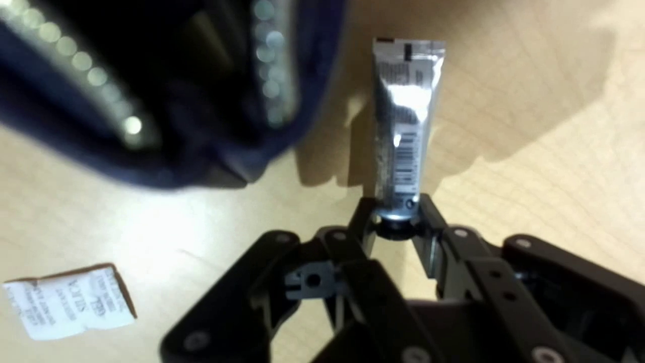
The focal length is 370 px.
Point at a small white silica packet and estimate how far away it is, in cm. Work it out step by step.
Pixel: (66, 304)
Edge pixels: (17, 312), (123, 295)
Span in the image = √((123 - 17)² + (312 - 295)²) = 107 px
Real span ≈ 5.0 cm
Depth = focal length · real span / span in the image = 370 · 5.0 / 107 = 17.3 cm
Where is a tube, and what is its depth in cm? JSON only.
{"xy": [408, 59], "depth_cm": 13.1}
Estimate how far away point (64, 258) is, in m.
0.17
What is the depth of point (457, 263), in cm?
11.1
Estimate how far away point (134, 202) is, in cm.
16.5
